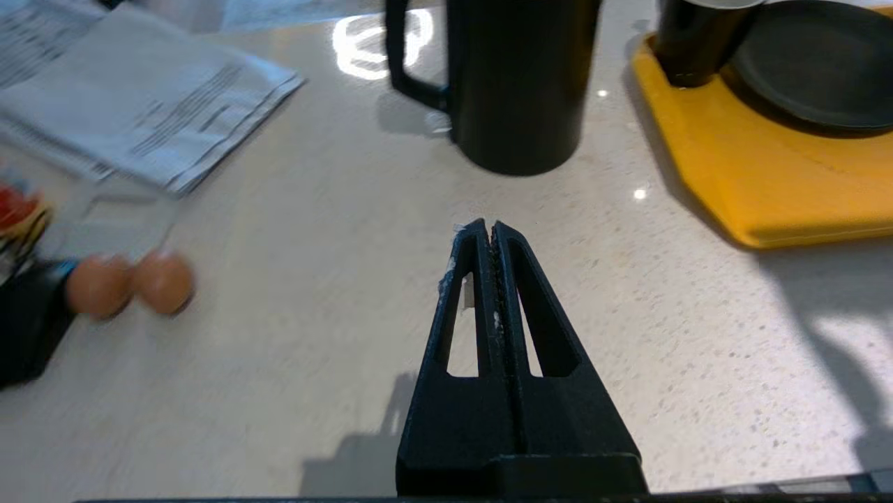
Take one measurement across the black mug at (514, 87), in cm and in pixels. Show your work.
Physical size ~ 17.0 cm
Endpoints: (393, 87), (587, 87)
Apparent size = 587 - 393 = 194 px
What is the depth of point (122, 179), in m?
0.462
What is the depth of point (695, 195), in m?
0.419
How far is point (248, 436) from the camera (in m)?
0.331
